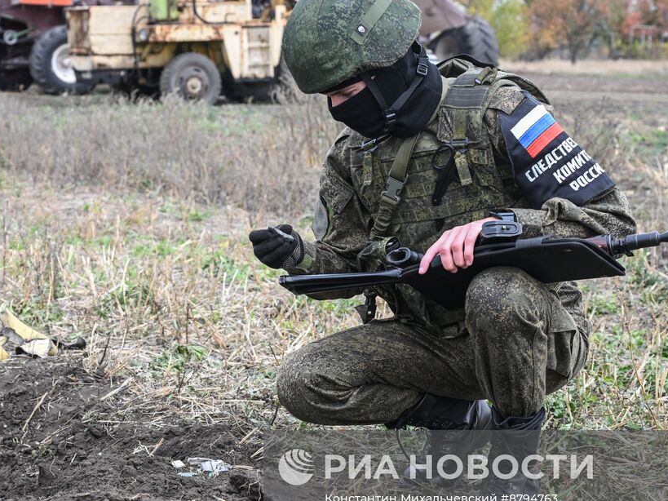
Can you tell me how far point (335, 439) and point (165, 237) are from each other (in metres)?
2.74

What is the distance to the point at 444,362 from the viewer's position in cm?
297

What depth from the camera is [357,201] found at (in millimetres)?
3104

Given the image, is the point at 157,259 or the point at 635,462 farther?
the point at 157,259

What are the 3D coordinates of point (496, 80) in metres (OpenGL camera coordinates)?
(0.43, 0.45, -2.91)

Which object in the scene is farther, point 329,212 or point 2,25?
point 2,25

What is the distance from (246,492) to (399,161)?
0.97 m

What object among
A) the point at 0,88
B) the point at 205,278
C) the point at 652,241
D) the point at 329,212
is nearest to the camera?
the point at 652,241

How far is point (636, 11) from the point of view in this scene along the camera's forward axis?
54.6 meters

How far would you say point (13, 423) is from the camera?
3.52 m

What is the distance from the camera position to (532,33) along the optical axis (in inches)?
1883

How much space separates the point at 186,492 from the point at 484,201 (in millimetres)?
1112

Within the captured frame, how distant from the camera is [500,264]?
8.89 ft

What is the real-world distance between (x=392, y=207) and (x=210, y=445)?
945 mm

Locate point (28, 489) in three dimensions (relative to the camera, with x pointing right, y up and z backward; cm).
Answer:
(-88, -69, -309)

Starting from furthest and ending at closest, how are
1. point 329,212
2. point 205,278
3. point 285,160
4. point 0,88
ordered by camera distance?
point 0,88, point 285,160, point 205,278, point 329,212

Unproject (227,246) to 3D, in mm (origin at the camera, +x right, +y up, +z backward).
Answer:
(-548, 23, -5571)

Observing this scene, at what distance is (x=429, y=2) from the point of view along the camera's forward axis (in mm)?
15856

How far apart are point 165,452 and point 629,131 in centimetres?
771

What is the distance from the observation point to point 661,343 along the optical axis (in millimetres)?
4229

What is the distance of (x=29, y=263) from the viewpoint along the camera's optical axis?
488cm

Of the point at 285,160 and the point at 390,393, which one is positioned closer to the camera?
the point at 390,393

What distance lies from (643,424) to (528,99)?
1215mm
